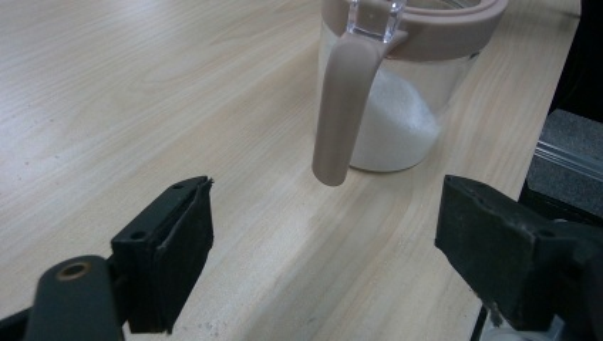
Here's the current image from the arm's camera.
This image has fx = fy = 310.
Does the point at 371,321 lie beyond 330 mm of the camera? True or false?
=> False
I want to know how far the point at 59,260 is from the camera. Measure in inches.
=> It's roughly 5.8 in from the lens.
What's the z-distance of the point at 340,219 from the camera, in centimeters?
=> Close to 16.8 cm.
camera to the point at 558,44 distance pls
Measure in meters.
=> Maybe 0.291 m.
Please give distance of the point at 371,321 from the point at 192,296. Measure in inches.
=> approx 3.2 in
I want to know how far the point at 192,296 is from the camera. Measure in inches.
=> Roughly 5.5 in from the viewpoint.
